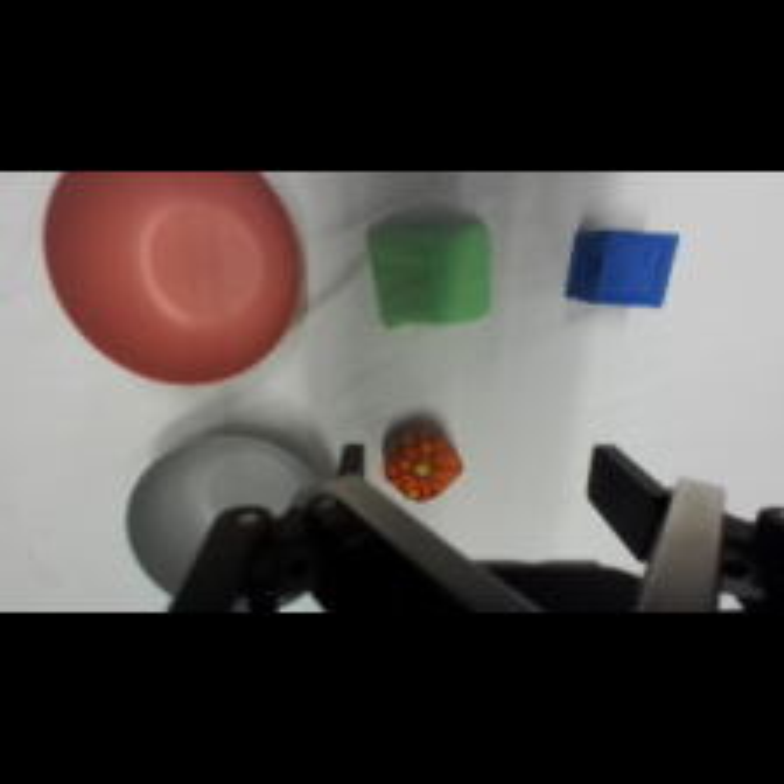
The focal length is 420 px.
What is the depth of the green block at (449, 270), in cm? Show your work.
Physical size ≈ 9.4 cm
Edge pixels: (375, 281), (489, 265)
Size in the image = √((489 − 375)² + (281 − 265)²) = 115 px
Distance = focal length × physical size ÷ size in the image = 420 × 9.4 ÷ 115 = 34.3 cm
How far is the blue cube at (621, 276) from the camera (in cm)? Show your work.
Physical size ≈ 5.0 cm
Edge pixels: (619, 302), (625, 232)
Size in the image = √((625 − 619)² + (302 − 232)²) = 70 px
Distance = focal length × physical size ÷ size in the image = 420 × 5.0 ÷ 70 = 30.0 cm
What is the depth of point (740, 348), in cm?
39.9
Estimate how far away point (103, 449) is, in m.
0.390
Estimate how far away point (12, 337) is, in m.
0.358
